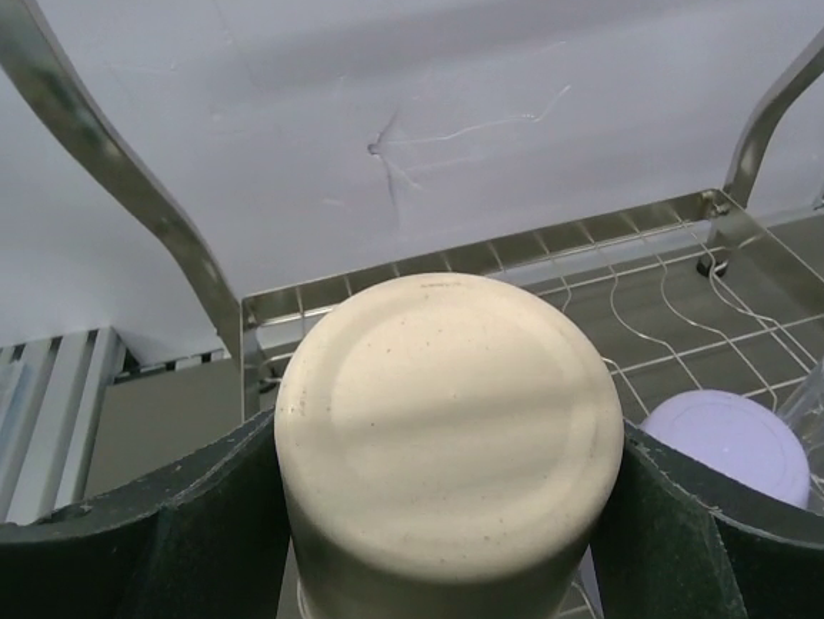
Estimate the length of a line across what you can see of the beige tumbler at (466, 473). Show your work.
Real size ≈ 5.8 cm
Endpoints: (283, 473), (616, 473)
Size in pixels = 616 - 283 = 333 px
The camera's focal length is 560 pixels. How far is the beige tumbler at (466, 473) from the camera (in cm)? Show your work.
Distance = focal length * real size / size in pixels = 560 * 5.8 / 333 = 9.8 cm
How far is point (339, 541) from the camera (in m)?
0.089
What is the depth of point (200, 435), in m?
0.399
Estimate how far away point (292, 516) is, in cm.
10.0
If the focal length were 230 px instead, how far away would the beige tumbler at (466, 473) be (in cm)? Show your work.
Distance = focal length * real size / size in pixels = 230 * 5.8 / 333 = 4.0 cm
